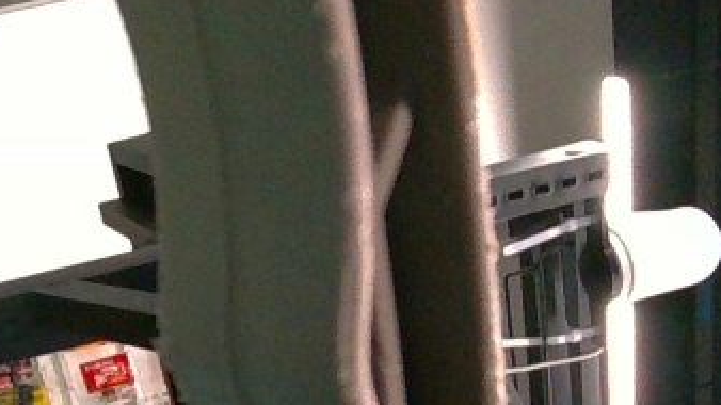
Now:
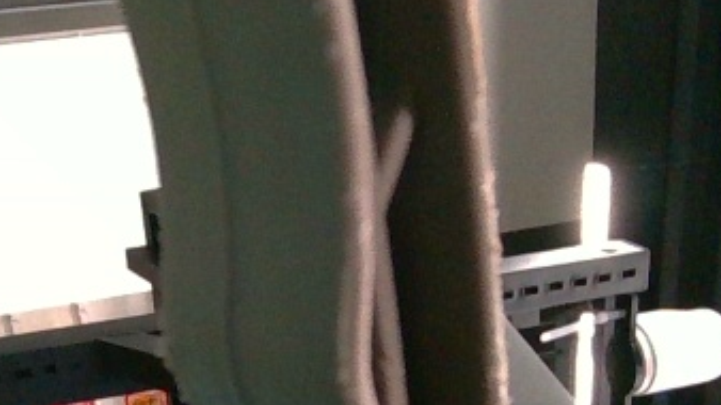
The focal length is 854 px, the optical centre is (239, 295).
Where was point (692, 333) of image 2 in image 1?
[673, 235]
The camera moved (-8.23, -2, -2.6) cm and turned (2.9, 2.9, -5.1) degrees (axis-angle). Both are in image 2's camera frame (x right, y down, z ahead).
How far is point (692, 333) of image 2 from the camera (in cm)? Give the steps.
In image 1: (673, 235)
Lens distortion: small
Without the rotation = (673, 235) rotated by (-2.9, -2.9, 5.1) degrees = (621, 315)
Parallax in x = 621 - 692 = -71 px
Pixels from centre = 621 - 239 = 382 px
Depth = (focal length * move right - pixels from centre * move ahead) / parallax = (854 * (-8.23) - 382 * (-2.6)) / (-71) = (-7028.42 - (-993.2)) / (-71) = -6035.22 / (-71) = 85.0 cm
